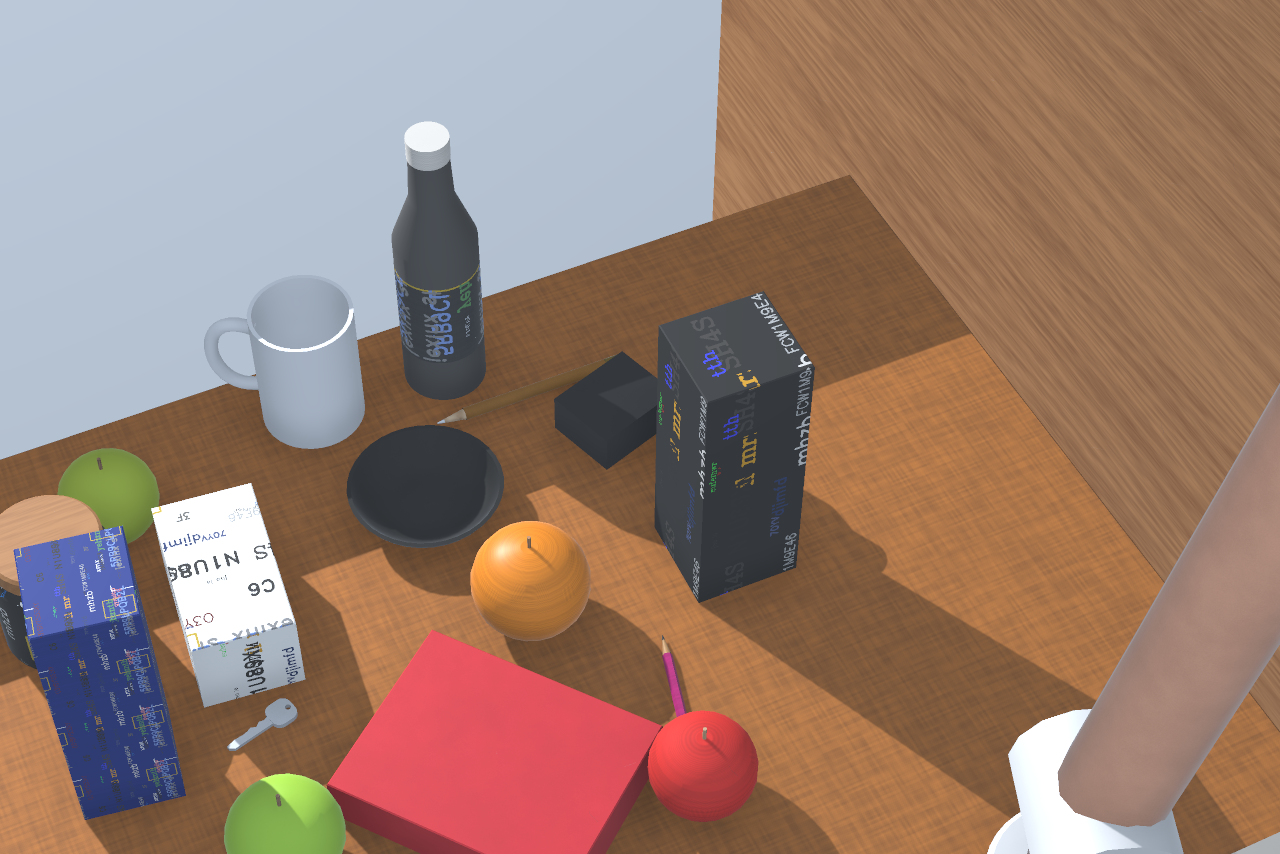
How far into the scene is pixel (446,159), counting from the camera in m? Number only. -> 1.61
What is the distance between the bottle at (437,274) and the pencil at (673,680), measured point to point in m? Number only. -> 0.32
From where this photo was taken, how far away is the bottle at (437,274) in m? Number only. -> 1.66
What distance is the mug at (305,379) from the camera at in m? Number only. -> 1.67
